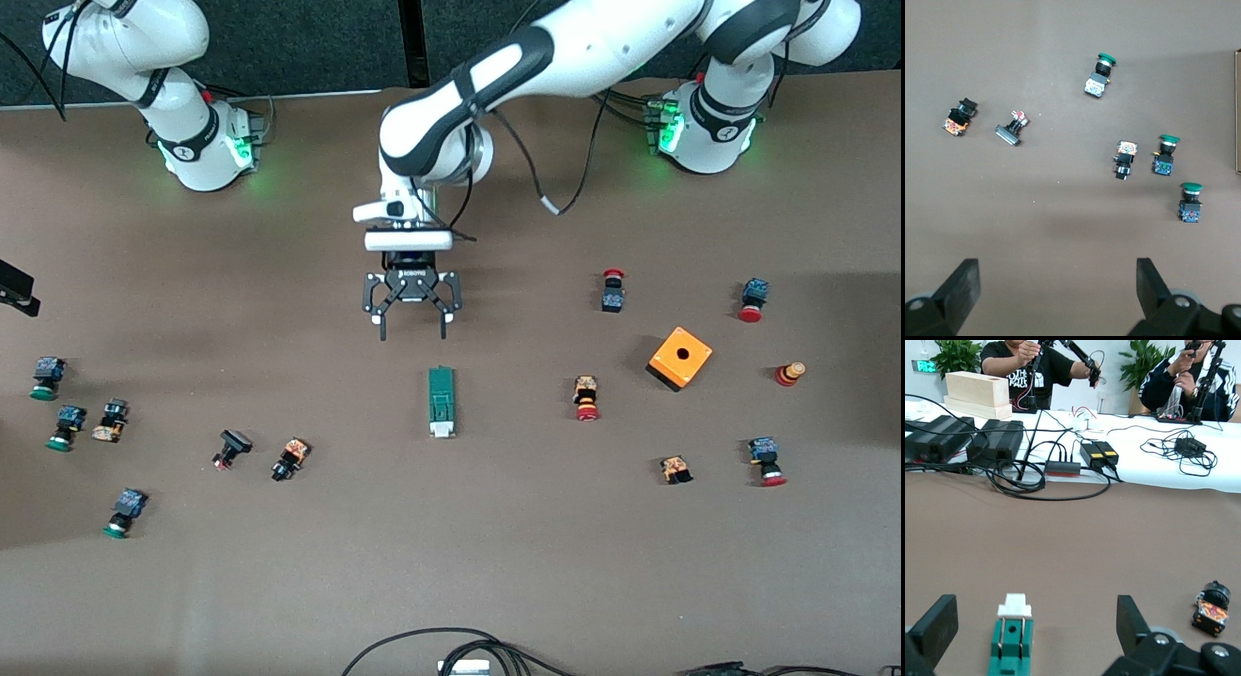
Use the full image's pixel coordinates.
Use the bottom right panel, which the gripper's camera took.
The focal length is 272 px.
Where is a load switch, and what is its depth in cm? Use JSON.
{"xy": [1012, 637], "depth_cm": 28.8}
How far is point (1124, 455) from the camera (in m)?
0.845
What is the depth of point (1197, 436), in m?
1.055
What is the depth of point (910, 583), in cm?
39.4
